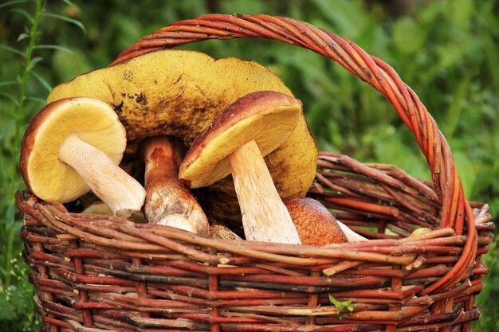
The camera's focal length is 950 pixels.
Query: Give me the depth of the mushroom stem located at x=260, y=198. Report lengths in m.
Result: 0.552m.
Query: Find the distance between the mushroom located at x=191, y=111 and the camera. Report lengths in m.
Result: 0.609m.
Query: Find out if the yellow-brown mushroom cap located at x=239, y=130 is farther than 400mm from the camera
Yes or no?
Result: Yes.
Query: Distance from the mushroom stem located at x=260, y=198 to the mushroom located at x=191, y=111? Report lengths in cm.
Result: 8.9cm.
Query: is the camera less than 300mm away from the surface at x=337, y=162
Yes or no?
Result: No.
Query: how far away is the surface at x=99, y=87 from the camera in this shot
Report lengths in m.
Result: 0.598m.
